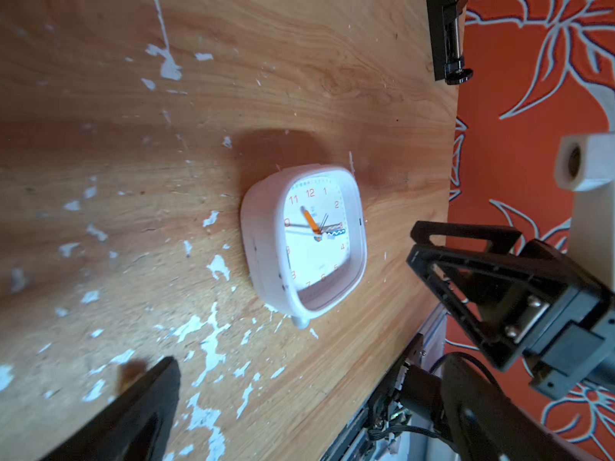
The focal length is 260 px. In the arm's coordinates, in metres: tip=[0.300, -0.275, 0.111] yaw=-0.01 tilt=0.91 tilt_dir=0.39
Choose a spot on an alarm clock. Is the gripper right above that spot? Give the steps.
Alarm clock: pixel (302, 223)
Where the gripper would land: (194, 299)
Error right in the picture ≈ 0.060 m
Error up in the picture ≈ 0.038 m
Picture right, in the arm's axes = (cos(yaw), sin(yaw)) = (cos(-0.01), sin(-0.01)) = (1.000, -0.010)
Picture up, in the arm's axes = (-sin(yaw), cos(yaw)) = (0.010, 1.000)
Move = error right × picture right + error up × picture up = 0.060 × (1.000, -0.010) + 0.038 × (0.010, 1.000) = (0.060, 0.037) m
New position = tip + move = (0.300, -0.275) + (0.060, 0.037) = (0.360, -0.238) m
Length of the move = √(0.060² + 0.037²) = 0.070 m
Lined up (within 0.02 m)? 0.070 ≥ 0.02, so no
